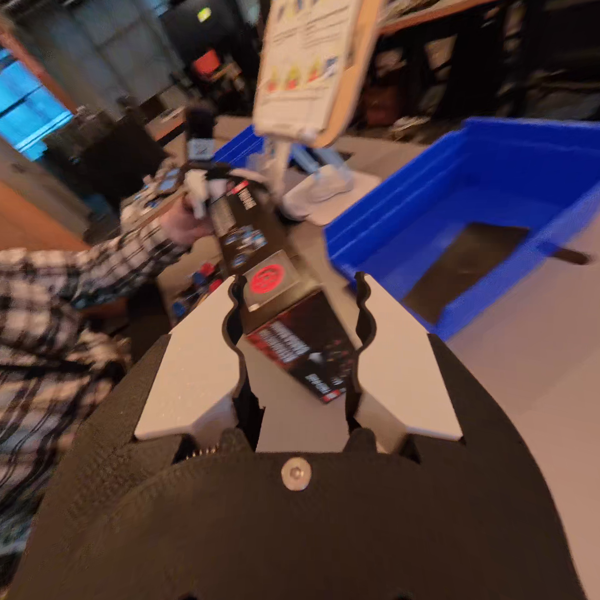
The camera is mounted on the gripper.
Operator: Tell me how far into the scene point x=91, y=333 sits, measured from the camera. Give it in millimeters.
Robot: Estimated at 555 millimeters.
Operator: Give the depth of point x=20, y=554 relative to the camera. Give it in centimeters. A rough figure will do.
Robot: Point x=20, y=554 sits about 39 centimeters away.
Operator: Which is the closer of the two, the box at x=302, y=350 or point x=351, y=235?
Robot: The box at x=302, y=350 is in front.
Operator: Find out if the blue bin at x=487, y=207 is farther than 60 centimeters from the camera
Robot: no
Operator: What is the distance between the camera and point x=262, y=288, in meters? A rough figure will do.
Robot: Approximately 0.21 meters.
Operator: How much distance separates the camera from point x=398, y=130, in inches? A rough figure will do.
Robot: The camera is 81 inches from point x=398, y=130.
